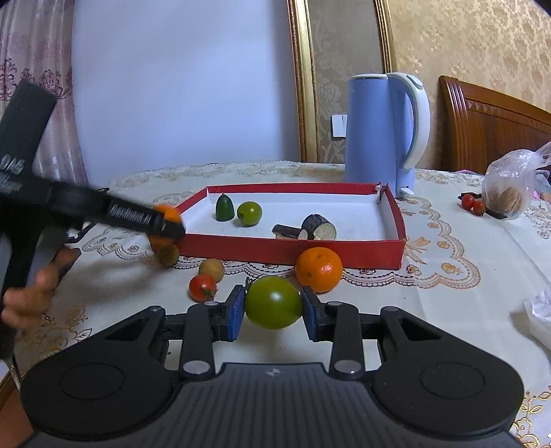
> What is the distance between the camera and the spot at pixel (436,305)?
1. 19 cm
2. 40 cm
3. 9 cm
1. 19 cm
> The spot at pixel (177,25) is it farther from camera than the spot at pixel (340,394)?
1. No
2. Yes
2. Yes
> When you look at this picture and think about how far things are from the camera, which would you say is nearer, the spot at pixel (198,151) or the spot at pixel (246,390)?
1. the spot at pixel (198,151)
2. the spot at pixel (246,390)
2. the spot at pixel (246,390)
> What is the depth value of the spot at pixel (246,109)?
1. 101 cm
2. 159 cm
1. 101 cm
